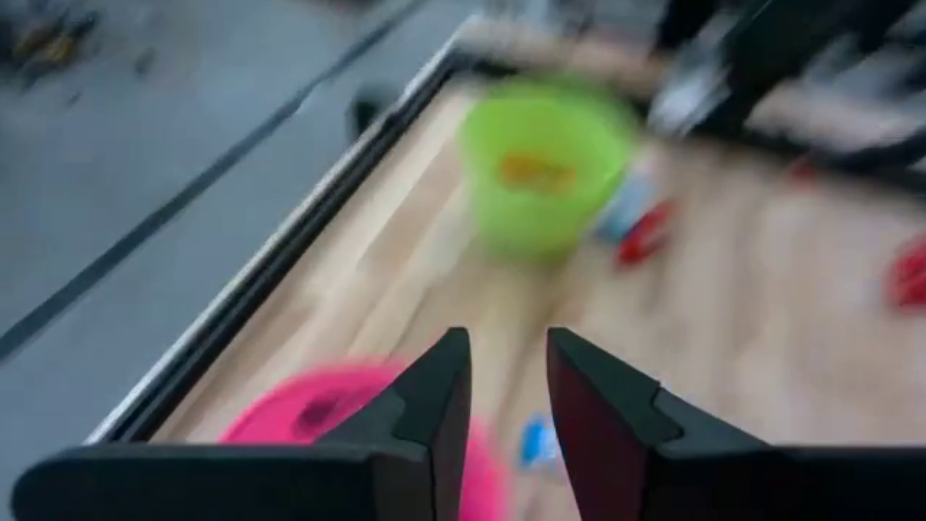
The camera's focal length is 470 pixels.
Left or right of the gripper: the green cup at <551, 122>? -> right
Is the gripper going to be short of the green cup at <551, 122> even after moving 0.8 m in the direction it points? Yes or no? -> no
